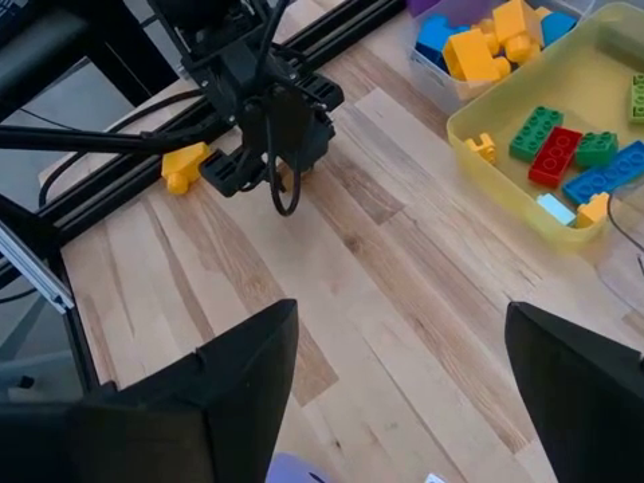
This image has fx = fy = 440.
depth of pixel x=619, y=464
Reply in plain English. Estimated at 6.2 cm.
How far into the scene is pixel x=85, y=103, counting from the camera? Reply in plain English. Maybe 218.2 cm.
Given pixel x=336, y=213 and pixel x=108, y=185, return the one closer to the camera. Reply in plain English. Pixel x=336, y=213, it seems.
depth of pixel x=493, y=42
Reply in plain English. Looks like 47.0 cm.
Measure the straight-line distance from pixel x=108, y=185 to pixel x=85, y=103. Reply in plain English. Just about 179.1 cm.
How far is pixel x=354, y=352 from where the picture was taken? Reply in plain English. Depth: 43.9 cm.
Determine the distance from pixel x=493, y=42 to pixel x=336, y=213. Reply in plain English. That's roughly 26.3 cm.
